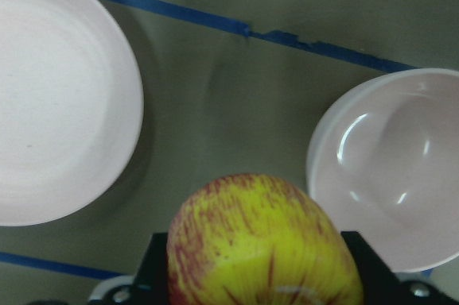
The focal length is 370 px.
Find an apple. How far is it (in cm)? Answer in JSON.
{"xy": [251, 241], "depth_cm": 12.7}
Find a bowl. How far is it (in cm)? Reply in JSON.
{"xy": [391, 164], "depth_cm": 30.7}
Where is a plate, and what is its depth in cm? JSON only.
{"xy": [56, 92], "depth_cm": 27.3}
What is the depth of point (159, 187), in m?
0.299
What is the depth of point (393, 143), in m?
0.304
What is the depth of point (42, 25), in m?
0.261
